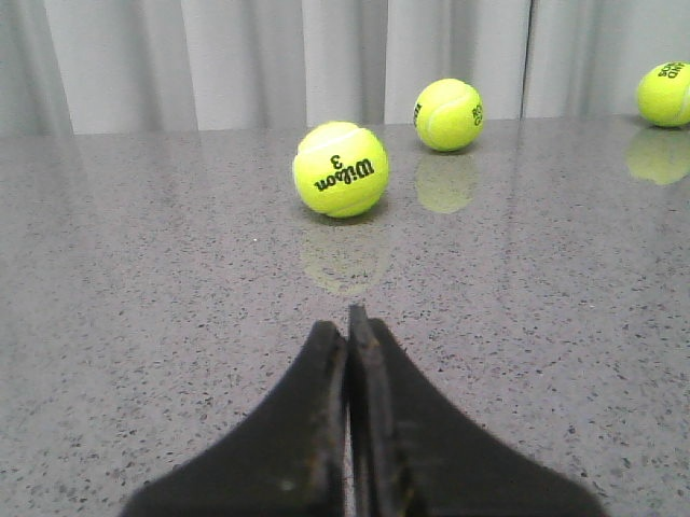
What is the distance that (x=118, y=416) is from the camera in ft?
0.724

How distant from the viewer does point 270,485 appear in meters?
0.061

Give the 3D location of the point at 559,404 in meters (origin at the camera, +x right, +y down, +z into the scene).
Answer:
(0.084, 0.067, 0.210)

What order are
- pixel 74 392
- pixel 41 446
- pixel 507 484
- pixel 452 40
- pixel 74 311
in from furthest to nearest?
pixel 452 40
pixel 74 311
pixel 74 392
pixel 41 446
pixel 507 484

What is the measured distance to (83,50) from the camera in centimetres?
63.6

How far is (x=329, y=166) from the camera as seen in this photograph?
0.362 metres

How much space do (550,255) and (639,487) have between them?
166 millimetres

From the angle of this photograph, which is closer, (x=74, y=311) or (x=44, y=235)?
(x=74, y=311)

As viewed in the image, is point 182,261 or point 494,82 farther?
point 494,82

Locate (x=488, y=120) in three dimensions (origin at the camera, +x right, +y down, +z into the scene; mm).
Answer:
(175, -140, 649)

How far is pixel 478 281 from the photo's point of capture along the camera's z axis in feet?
0.984

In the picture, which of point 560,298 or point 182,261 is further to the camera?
point 182,261

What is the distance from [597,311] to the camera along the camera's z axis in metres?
0.266

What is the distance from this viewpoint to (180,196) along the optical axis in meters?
0.463

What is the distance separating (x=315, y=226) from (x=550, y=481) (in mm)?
327

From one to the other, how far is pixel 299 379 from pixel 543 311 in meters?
0.208

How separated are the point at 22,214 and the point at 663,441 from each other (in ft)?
1.561

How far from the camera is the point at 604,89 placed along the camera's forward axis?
650 millimetres

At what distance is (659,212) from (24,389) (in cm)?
39.2

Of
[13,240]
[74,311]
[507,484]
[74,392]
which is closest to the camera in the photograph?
[507,484]

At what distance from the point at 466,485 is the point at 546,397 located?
0.560 ft

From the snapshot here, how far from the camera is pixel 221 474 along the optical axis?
0.208 ft

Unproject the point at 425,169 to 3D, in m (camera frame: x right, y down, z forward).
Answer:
(0.074, -0.060, 0.490)
